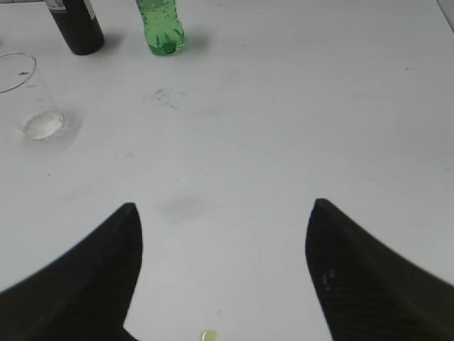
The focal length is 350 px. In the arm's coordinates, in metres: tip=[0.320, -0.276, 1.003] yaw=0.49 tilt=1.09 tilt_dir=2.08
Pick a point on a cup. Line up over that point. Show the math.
Cup: pixel (29, 109)
Going straight down, the gripper lands: below the image
Offset right in the image ≈ -0.237 m
Offset up in the image ≈ 0.258 m
Image right, in the arm's axes = (cos(yaw), sin(yaw)) = (cos(0.49), sin(0.49)) = (0.882, 0.471)
Image up, in the arm's axes = (-sin(yaw), cos(yaw)) = (-0.471, 0.882)
Move = offset right × image right + offset up × image up = -0.237 × (0.882, 0.471) + 0.258 × (-0.471, 0.882) = (-0.331, 0.116) m
New position = tip + move = (0.320, -0.276) + (-0.331, 0.116) = (-0.011, -0.160) m
Distance to move = √((-0.331)² + 0.116²) = 0.351 m
Lined up before moving (within 0.02 m)? 0.351 ≥ 0.02, so no
